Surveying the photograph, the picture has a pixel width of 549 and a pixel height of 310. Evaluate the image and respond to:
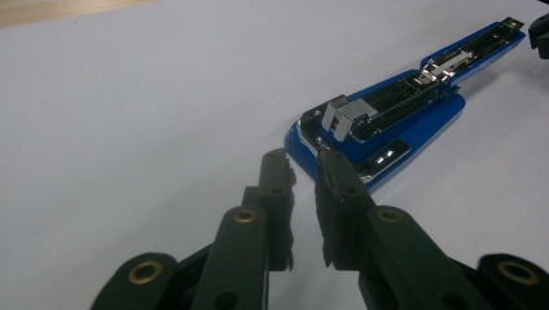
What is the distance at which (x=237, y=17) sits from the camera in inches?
9.71

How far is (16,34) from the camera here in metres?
0.193

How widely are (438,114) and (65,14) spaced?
28.7 centimetres

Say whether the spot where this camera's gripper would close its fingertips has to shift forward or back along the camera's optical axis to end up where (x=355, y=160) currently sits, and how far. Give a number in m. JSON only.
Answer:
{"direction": "forward", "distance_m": 0.034}

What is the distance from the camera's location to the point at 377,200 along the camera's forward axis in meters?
0.150

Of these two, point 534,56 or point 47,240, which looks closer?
point 47,240

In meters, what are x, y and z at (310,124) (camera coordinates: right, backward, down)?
(0.019, -0.155, -0.017)

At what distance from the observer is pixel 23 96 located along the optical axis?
16.1 cm

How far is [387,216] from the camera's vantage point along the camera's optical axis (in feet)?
0.231

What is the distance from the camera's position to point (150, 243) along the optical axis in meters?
0.121

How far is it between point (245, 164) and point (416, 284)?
0.112m

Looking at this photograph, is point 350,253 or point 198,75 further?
point 198,75

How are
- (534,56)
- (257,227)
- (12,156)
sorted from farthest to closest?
1. (534,56)
2. (12,156)
3. (257,227)

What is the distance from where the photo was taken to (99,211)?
12.7 cm

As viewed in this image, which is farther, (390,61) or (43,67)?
(390,61)

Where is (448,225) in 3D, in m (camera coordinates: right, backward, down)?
(0.091, -0.146, 0.037)

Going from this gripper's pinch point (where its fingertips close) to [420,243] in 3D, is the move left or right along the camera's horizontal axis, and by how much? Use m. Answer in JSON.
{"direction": "right", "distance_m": 0.022}

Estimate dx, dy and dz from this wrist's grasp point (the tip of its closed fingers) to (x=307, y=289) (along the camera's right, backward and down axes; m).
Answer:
(0.004, -0.004, 0.049)

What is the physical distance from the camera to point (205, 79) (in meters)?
0.191

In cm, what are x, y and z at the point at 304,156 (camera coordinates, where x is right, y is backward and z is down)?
(1.6, -15.3, 0.1)

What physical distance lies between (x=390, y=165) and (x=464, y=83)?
0.465 ft

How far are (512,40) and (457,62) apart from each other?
0.220ft

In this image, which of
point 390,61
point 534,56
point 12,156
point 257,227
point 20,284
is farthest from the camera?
point 534,56

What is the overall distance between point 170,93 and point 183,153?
4.9cm

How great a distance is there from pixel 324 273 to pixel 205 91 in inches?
5.15

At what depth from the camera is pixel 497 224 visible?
15.1cm

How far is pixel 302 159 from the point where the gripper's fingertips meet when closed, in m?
0.042
